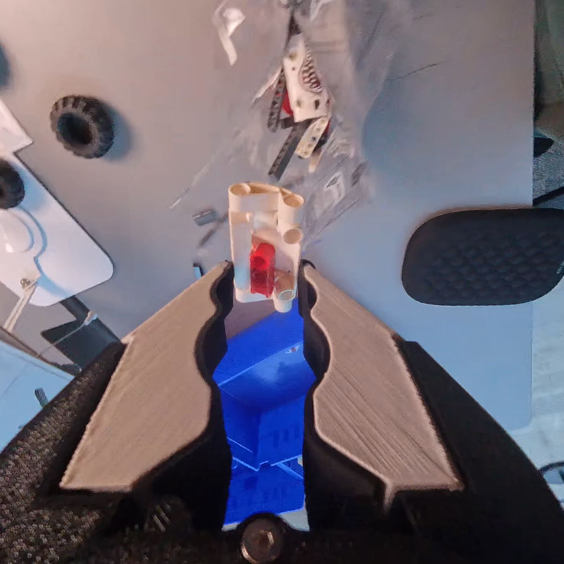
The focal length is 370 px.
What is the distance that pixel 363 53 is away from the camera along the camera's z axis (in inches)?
5.68

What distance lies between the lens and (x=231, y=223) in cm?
12.8

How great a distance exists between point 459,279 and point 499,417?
14.55 inches

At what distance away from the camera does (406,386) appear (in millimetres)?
82

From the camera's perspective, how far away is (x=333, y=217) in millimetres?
406

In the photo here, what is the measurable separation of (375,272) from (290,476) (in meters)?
0.528

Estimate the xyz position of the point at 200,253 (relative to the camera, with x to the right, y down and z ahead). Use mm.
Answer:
(-105, -34, 469)

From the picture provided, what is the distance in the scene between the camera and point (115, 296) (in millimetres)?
519

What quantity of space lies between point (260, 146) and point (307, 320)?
0.316 m

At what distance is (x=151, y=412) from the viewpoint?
7.4 centimetres

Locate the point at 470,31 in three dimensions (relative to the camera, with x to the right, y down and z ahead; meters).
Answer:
(0.152, -0.202, 0.322)

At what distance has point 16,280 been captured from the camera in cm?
50.0

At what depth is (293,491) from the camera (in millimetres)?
740

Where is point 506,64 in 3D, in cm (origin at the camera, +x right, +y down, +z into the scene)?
(19.0, -18.3, 33.5)

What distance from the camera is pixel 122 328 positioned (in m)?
0.558
